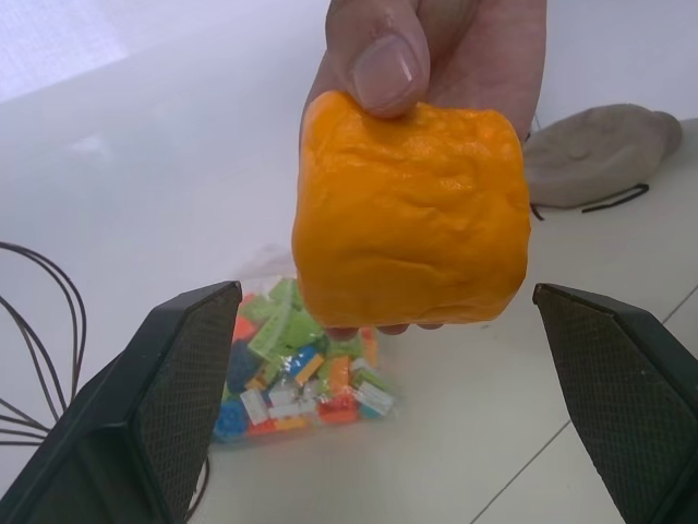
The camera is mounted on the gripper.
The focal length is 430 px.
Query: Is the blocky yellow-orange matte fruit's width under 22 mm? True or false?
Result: False
